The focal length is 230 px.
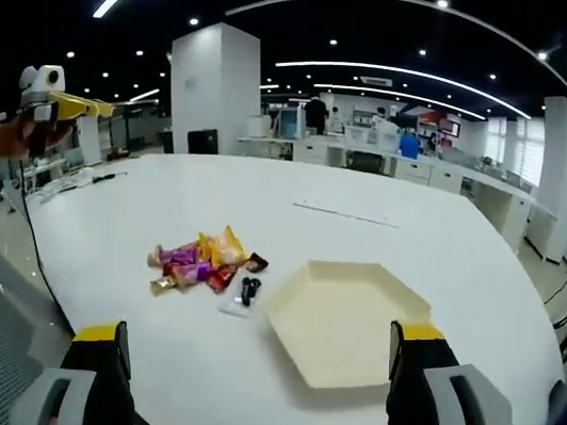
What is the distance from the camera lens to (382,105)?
5.732m

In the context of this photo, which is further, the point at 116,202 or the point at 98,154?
the point at 98,154

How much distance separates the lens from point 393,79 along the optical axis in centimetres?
477.1

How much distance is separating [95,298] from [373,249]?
505 mm

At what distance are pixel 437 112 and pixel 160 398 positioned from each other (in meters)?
7.311

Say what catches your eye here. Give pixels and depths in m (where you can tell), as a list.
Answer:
- white table (371,242): 0.449 m
- clear wrapper (246,291)
- flat strip (344,213): 0.582 m
- cream hexagonal tray (344,316): 0.259 m

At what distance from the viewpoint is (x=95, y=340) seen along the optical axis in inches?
2.23

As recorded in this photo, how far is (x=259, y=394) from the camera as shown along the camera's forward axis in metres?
0.161

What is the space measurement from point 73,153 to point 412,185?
6401 mm

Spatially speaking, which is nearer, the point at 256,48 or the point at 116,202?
the point at 116,202

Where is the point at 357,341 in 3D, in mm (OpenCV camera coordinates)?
(90, 147, 221)

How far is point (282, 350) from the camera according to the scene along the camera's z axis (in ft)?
0.701

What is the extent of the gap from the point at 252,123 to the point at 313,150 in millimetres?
911

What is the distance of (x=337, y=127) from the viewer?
5.791 m

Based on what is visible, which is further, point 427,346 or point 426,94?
point 426,94

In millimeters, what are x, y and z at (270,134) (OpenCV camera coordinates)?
(-159, -1022, 2831)

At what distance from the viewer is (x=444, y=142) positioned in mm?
3886

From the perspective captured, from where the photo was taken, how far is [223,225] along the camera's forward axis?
49.1 cm
